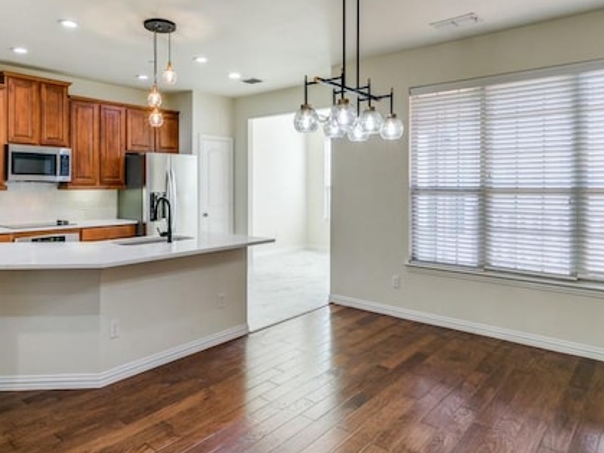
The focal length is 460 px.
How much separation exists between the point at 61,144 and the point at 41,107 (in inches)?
18.8

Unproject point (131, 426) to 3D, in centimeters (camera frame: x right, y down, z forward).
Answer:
(-97, 112, 266)

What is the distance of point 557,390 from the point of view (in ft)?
10.8

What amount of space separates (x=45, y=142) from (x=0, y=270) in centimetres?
284

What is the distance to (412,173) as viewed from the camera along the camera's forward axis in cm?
470

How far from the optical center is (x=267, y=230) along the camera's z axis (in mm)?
8840

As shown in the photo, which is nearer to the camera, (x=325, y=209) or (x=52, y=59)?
(x=52, y=59)

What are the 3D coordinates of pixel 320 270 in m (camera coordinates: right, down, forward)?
(0.29, 0.69, 7.54)

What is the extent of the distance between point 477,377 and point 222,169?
4790 millimetres

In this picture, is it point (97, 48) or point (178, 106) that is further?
point (178, 106)

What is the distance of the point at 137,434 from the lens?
258 cm

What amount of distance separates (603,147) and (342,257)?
2.66 metres

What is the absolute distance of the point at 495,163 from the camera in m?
4.23

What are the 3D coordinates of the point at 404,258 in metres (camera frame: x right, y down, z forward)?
(1.04, 0.32, 4.79)

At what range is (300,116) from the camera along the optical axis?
2.65 metres

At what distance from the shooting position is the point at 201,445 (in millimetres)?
2497

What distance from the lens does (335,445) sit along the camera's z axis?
8.31ft

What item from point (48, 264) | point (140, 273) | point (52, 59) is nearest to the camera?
point (48, 264)

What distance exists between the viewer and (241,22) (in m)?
3.75

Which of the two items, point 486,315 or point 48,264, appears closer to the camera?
point 48,264

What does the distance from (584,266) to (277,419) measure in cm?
278

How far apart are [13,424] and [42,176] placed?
328cm

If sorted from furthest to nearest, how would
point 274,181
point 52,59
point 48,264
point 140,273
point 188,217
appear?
point 274,181 → point 188,217 → point 52,59 → point 140,273 → point 48,264
